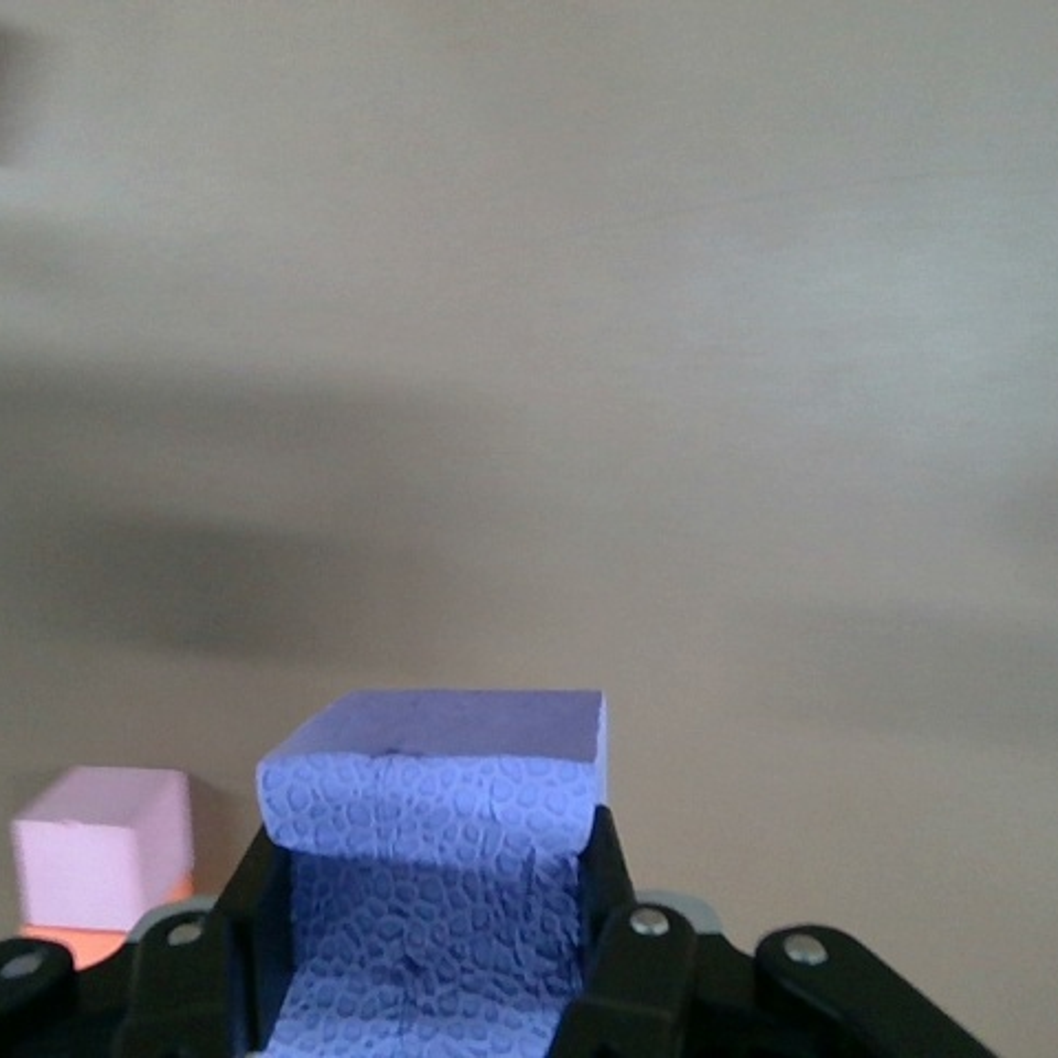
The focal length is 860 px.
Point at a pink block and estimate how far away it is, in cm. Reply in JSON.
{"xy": [102, 847], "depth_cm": 41.3}
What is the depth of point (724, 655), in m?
0.43
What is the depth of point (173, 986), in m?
0.10
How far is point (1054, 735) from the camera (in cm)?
42.9
